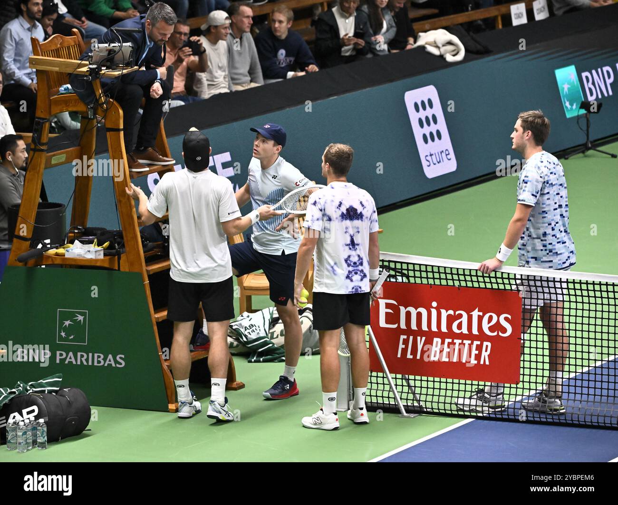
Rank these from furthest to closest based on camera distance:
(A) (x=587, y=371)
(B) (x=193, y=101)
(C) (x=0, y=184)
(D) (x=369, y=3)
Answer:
(D) (x=369, y=3)
(B) (x=193, y=101)
(C) (x=0, y=184)
(A) (x=587, y=371)

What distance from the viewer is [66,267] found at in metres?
7.66

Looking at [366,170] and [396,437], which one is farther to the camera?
[366,170]

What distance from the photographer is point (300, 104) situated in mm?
12633

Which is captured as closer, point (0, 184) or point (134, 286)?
point (134, 286)

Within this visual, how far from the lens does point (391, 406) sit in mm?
7250

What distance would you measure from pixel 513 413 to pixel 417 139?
24.2 ft

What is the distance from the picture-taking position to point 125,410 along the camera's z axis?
743cm

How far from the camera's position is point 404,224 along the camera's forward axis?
42.0 feet

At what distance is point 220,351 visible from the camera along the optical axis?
715cm

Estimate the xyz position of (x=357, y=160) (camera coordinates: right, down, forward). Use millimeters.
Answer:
(642, -1213, 13211)

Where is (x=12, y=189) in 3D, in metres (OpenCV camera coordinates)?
(-2.72, -0.57, 9.17)

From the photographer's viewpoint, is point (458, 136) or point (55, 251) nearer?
point (55, 251)

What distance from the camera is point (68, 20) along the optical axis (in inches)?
497

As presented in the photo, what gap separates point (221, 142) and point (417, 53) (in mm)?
4094

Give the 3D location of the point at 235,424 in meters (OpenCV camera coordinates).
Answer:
(-0.52, 1.22, 7.08)

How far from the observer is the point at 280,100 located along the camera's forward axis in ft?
41.2

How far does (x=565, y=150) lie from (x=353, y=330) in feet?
34.4

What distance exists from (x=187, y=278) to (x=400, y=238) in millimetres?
5453

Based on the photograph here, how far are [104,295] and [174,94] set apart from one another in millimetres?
5449

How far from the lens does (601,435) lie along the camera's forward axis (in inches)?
261

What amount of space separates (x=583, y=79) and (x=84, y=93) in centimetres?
1118

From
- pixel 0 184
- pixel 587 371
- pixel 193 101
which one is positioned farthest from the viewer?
pixel 193 101
